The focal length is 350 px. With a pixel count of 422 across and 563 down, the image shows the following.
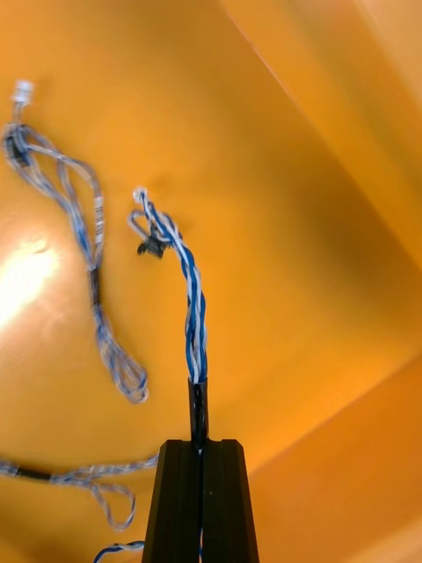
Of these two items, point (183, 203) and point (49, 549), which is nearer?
point (183, 203)

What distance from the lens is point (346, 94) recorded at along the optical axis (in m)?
0.15

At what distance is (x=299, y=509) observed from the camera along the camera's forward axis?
6.90 inches

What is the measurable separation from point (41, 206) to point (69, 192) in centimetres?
1.5

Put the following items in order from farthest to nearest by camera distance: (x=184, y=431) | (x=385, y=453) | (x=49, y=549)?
(x=49, y=549) > (x=184, y=431) > (x=385, y=453)

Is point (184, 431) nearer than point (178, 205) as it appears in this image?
No

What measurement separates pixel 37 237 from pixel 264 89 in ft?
0.40

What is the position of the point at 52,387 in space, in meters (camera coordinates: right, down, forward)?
(-0.082, 0.058, 0.188)

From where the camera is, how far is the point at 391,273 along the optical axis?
0.17 metres

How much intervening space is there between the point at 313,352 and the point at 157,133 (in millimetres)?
133

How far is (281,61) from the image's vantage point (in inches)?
5.65

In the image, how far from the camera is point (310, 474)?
185 millimetres

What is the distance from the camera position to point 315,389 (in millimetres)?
192

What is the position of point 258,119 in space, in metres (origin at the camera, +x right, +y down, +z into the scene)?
(0.024, -0.070, 0.150)

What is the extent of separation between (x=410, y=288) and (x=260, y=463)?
0.13 m

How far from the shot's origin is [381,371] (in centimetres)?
18.9

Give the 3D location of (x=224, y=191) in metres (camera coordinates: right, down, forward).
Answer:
(0.010, -0.041, 0.159)

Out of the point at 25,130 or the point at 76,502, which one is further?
the point at 76,502

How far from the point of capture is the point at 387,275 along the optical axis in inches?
6.79

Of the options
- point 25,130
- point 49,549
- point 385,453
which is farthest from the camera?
point 49,549

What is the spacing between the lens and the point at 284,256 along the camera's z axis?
0.17 meters

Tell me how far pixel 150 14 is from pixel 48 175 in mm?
78

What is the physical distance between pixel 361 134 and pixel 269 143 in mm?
41
